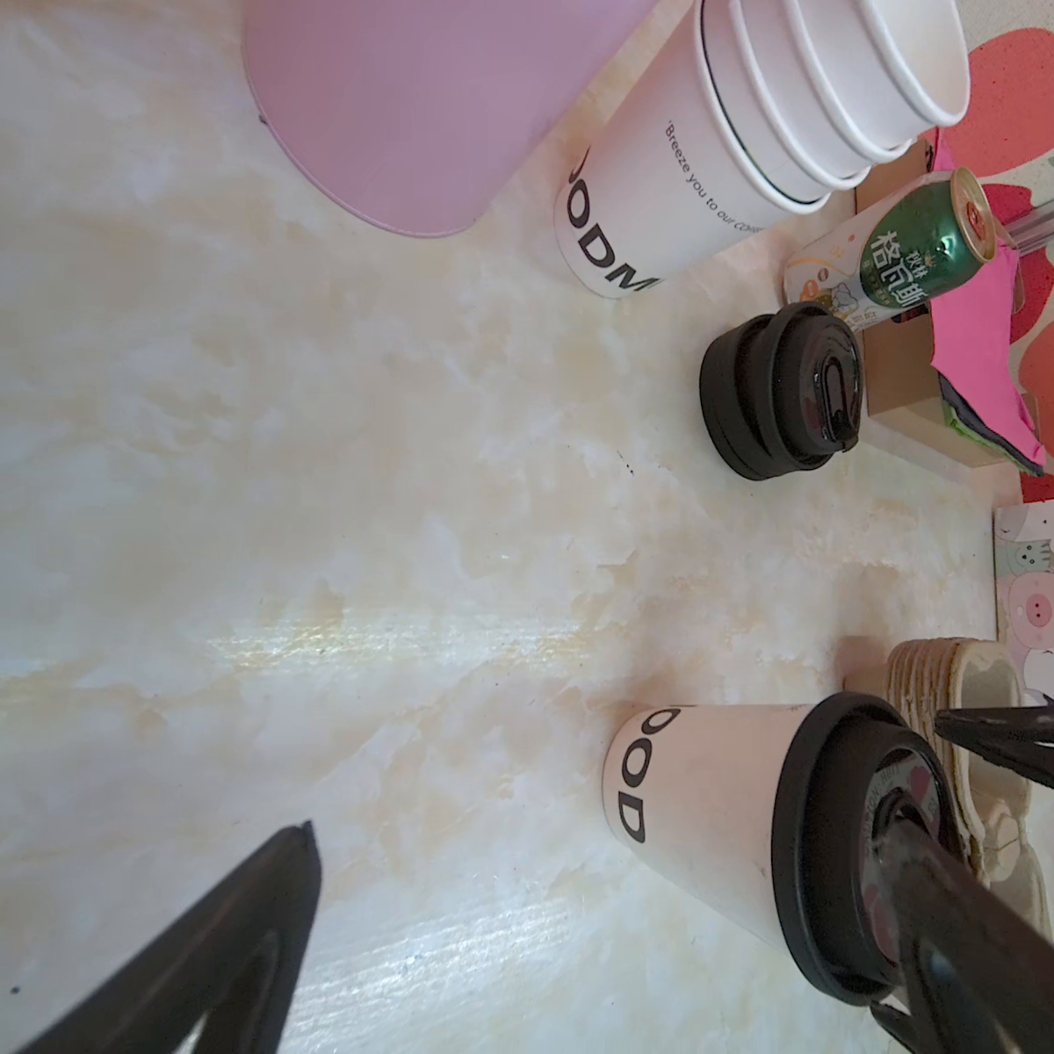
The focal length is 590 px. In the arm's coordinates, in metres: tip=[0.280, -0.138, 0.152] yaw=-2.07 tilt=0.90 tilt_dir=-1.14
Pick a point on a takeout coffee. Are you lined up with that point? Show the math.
Takeout coffee: pixel (709, 801)
Spot straight below the gripper: (344, 749)
Gap right in the image ~ 0.109 m
Gap up in the image ~ -0.019 m
Image right, in the arm's axes = (cos(yaw), sin(yaw)) = (cos(-2.07), sin(-2.07)) = (-0.479, -0.878)
Image up, in the arm's axes = (-sin(yaw), cos(yaw)) = (0.878, -0.479)
Move = gap right * image right + gap up * image up = 0.109 * (-0.479, -0.878) + (-0.019) * (0.878, -0.479) = (-0.069, -0.087) m
Goal = tip + move = (0.280, -0.138) + (-0.069, -0.087) = (0.211, -0.225) m
Distance to move = sqrt((-0.069)**2 + (-0.087)**2) = 0.111 m
Lined up (within 0.02 m)? 0.111 >= 0.02, so no
